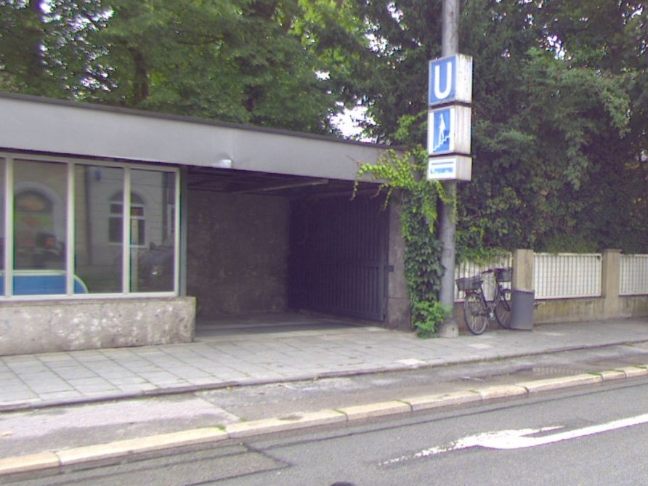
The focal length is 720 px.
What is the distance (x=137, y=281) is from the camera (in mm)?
12345

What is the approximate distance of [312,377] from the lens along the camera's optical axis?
8.60 m

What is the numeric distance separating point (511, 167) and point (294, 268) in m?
5.04

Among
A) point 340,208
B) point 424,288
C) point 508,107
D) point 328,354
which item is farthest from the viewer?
point 340,208

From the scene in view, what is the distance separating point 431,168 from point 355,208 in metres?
2.23

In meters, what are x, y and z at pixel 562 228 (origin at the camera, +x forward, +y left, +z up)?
(14.44, -4.95, 0.29)

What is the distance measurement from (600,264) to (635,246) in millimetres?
1176

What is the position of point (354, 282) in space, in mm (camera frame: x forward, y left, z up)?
(13522, -573, -711)

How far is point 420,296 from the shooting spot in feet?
39.5

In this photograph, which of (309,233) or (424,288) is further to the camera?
(309,233)

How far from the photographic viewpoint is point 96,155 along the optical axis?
10.2 metres

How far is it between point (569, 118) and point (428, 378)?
20.3 feet

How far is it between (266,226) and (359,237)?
2.92 metres

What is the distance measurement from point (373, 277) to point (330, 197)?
2081 mm

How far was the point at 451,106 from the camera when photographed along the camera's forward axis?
441 inches

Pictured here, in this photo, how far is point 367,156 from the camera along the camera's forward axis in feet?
37.8

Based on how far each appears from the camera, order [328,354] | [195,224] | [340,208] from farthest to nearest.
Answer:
[195,224], [340,208], [328,354]

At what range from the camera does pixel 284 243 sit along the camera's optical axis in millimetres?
15858

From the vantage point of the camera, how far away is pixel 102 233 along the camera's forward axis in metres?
14.1

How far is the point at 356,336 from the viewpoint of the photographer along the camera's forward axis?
11.6 metres

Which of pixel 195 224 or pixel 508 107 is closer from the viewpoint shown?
pixel 508 107

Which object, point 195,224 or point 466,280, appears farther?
point 195,224

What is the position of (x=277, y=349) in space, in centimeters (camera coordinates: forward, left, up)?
(1036, 63, -144)
